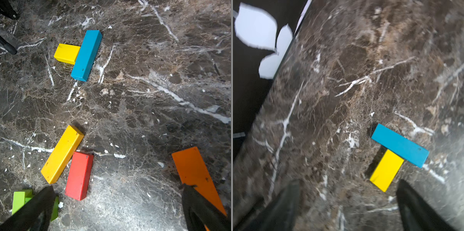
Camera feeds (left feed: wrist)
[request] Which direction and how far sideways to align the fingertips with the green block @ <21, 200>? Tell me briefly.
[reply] Something like 165 mm to the left.
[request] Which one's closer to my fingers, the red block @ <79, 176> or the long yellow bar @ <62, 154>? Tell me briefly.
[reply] The red block is closer.
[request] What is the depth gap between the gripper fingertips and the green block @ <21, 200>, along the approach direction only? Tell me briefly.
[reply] Looks like 78 mm.
